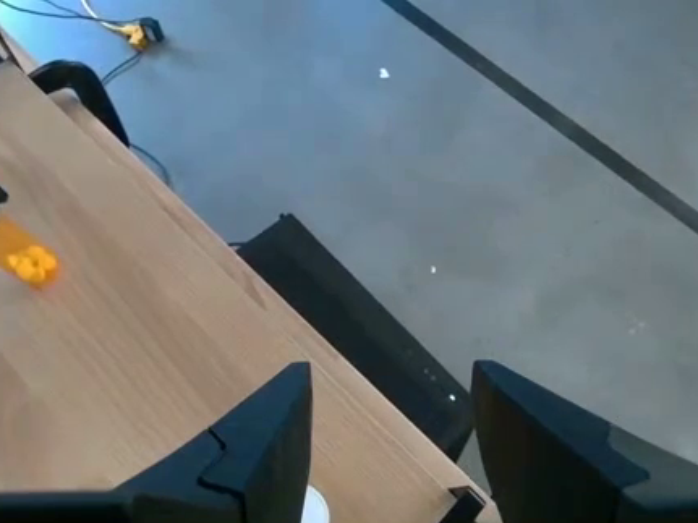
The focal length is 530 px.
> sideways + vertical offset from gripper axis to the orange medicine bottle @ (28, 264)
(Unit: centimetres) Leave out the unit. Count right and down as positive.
-18, 3
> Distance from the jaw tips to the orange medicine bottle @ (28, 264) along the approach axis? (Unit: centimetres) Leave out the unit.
17
